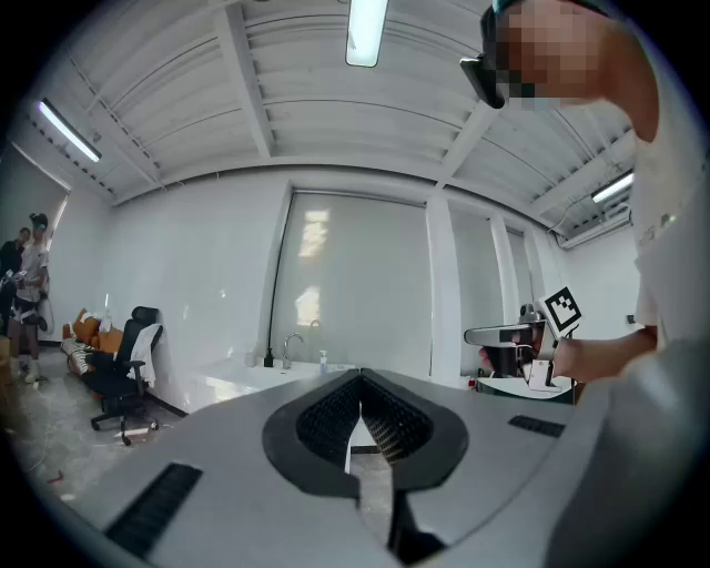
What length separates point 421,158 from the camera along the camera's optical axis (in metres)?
1.493

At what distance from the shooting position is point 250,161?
1341mm

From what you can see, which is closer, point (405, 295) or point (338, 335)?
point (338, 335)

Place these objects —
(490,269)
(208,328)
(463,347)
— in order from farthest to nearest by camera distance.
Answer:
1. (490,269)
2. (463,347)
3. (208,328)

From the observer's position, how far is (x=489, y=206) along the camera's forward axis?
1717 mm

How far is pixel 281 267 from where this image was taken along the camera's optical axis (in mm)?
1502

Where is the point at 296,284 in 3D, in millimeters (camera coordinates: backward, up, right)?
(-1486, 7, -548)

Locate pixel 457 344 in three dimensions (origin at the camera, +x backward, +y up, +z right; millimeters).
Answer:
(-1331, -534, 908)

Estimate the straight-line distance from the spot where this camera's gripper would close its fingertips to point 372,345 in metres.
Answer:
1.420

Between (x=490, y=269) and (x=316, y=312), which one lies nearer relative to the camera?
(x=316, y=312)

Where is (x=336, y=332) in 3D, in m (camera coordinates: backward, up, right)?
(-1.436, -0.414, -0.175)

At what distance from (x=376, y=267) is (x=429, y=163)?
134.0 centimetres

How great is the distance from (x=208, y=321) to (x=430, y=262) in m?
2.188

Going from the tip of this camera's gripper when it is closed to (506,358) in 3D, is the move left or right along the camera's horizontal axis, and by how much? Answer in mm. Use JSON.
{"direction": "right", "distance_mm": 236}

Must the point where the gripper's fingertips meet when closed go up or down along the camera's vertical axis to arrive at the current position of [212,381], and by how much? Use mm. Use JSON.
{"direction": "down", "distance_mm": 463}

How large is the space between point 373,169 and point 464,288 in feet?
5.331

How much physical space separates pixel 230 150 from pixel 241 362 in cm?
217.6

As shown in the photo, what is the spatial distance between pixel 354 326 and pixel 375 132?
72.91 inches

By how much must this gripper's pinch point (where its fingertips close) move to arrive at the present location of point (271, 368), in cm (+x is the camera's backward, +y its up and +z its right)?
(-94.9, -55.0, -62.2)

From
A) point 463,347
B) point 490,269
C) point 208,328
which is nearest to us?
point 208,328

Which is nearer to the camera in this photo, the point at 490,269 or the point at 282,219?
the point at 282,219

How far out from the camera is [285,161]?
1404 millimetres

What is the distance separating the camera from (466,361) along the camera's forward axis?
4.683 ft

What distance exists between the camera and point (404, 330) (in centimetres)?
148.8

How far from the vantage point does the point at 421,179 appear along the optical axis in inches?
65.62

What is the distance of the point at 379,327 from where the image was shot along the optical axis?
1473 mm

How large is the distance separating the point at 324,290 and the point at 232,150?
190.6cm
